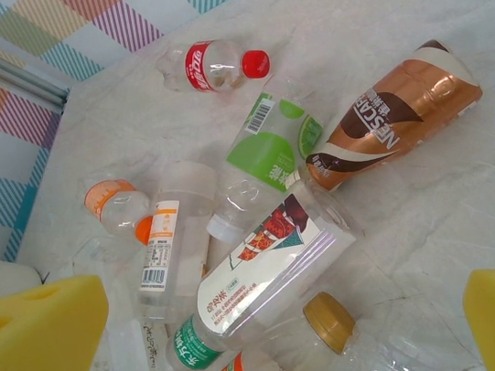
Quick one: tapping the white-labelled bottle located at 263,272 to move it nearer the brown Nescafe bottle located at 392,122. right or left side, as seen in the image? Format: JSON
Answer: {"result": "left"}
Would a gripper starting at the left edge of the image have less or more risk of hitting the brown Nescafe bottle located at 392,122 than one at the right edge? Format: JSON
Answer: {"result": "less"}
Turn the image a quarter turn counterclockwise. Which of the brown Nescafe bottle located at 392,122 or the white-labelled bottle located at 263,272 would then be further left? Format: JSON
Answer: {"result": "the brown Nescafe bottle"}
